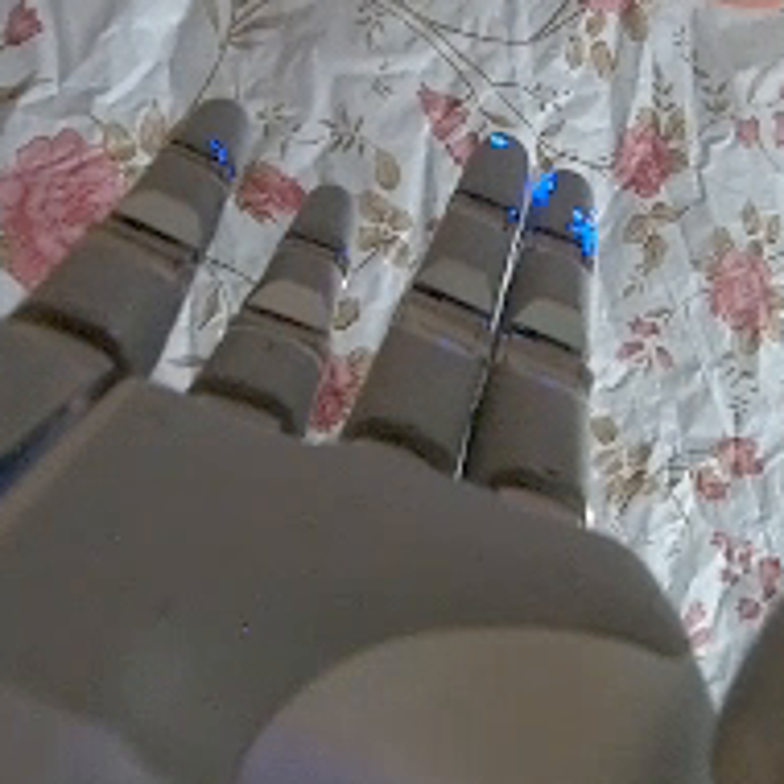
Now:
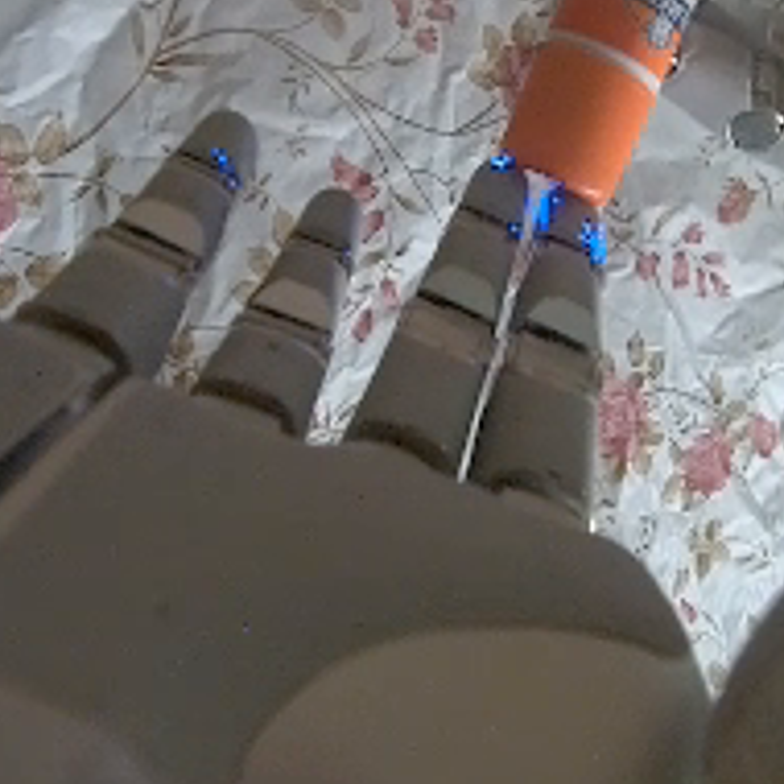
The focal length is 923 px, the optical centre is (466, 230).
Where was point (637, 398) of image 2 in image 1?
[759, 265]
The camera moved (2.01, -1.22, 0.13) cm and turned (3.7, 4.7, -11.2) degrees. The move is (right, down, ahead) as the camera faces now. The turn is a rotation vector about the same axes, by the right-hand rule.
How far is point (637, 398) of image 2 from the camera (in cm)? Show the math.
In image 1: (759, 265)
Lens distortion: small, but non-square pixels can throw off triangulation
Estimated depth ≈ 69.8 cm
